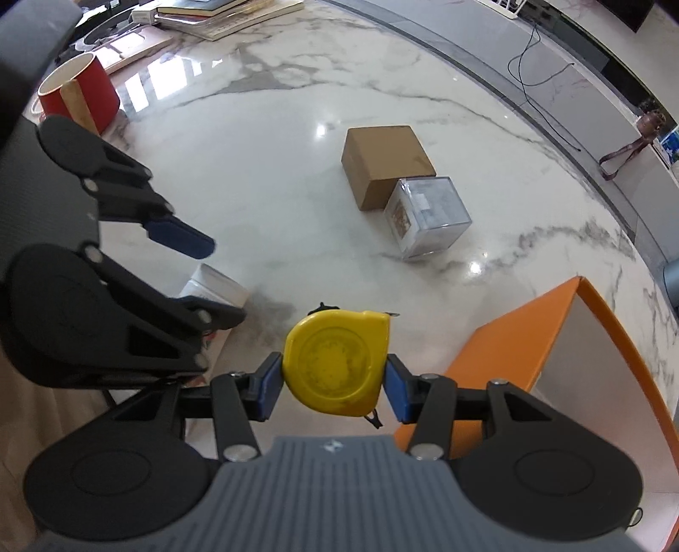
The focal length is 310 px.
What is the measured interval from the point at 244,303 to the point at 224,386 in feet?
0.466

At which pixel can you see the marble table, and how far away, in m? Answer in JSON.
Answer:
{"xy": [263, 178], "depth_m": 0.269}

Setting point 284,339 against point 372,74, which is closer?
point 284,339

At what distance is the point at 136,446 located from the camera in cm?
5.1

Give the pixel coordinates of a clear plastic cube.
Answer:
(429, 216)

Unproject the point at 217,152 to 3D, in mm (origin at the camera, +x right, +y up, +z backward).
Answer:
(-113, 130, -275)

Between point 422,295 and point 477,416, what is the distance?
16.6 cm

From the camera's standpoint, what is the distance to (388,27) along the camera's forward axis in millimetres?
1217

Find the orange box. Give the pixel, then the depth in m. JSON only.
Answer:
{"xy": [530, 339], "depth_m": 0.139}

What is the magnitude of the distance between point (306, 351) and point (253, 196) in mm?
172

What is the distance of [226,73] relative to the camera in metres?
0.325

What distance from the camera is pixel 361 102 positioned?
0.323m

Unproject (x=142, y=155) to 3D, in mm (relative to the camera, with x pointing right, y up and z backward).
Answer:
(-199, 136, -268)

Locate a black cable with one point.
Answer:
(516, 71)

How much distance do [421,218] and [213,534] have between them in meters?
0.217

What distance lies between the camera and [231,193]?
0.261 meters

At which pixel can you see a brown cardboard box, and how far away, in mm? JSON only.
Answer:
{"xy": [386, 163], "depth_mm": 232}

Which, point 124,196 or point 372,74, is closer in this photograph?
point 124,196

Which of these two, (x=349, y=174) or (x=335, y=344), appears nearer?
(x=335, y=344)

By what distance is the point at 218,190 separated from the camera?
26.0cm

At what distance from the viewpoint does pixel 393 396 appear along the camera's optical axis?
119 mm

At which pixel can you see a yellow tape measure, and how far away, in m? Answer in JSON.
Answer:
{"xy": [337, 361], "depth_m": 0.140}

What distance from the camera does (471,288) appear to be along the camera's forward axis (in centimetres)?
25.5
